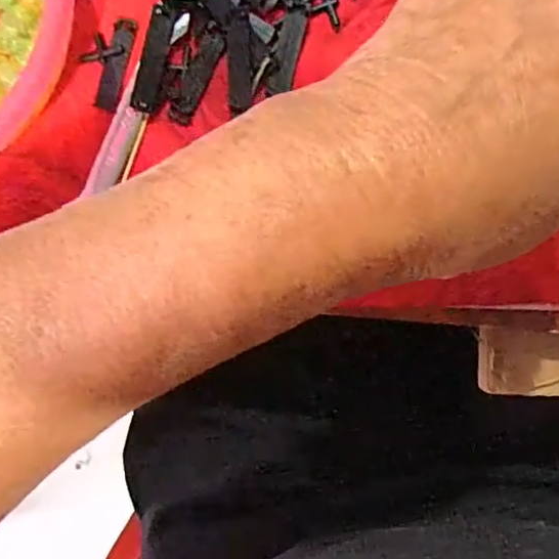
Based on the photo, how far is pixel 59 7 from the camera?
0.218 metres

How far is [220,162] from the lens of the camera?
12.9 cm

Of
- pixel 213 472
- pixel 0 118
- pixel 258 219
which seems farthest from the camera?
pixel 213 472

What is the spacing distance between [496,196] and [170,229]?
0.245 feet

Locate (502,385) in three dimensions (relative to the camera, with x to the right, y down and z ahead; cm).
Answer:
(10.5, 5.0, 27.2)

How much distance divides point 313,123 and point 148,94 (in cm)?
15.0

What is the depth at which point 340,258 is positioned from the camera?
12.4cm

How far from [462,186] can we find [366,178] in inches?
0.89

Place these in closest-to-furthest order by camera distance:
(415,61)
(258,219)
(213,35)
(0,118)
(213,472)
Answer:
(258,219) → (415,61) → (0,118) → (213,35) → (213,472)

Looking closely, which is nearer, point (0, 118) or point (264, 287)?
point (264, 287)

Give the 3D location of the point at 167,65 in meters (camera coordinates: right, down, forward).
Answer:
(-0.050, -0.097, 0.256)

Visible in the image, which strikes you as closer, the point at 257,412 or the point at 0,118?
the point at 0,118

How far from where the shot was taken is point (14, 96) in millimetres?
214

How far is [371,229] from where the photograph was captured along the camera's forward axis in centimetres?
12.4

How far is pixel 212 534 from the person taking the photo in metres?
0.322

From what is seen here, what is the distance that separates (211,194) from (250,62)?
15.0cm

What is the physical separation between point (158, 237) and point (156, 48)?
16.5cm

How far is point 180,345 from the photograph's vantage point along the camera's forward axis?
124 millimetres

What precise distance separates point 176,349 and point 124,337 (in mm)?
11

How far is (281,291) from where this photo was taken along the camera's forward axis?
123 millimetres

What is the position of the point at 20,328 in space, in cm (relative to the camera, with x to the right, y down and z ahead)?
(-5.5, 1.0, 12.1)

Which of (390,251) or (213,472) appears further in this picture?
(213,472)

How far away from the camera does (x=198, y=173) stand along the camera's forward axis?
12.9cm
